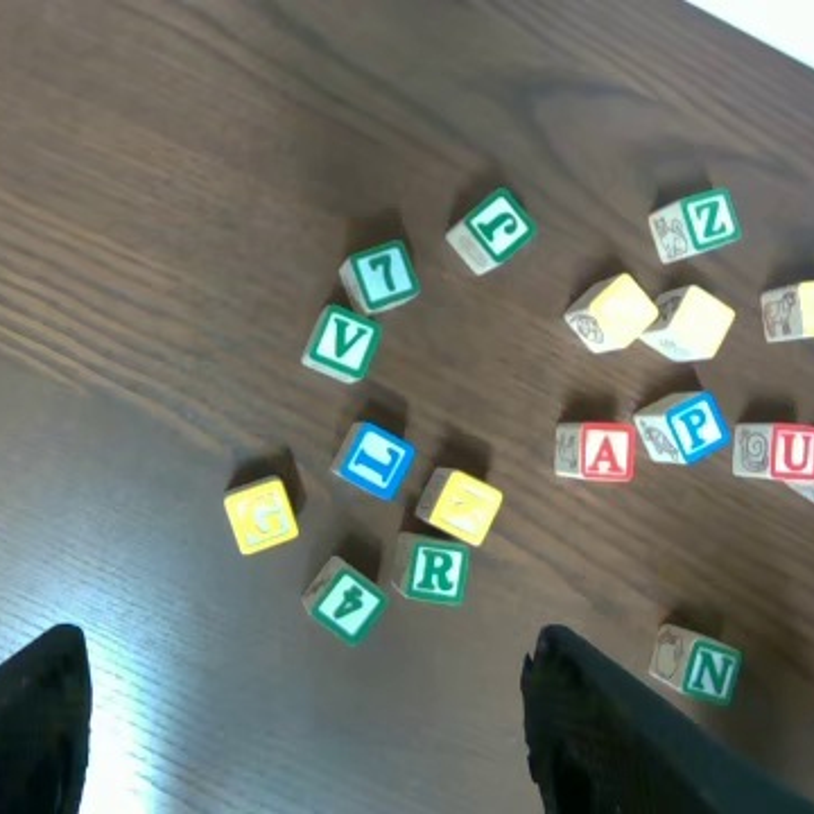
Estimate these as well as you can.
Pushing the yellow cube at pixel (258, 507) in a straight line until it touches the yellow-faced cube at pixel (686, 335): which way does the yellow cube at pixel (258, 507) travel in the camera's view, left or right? right
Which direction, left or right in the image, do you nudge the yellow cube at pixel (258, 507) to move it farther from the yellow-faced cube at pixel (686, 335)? left
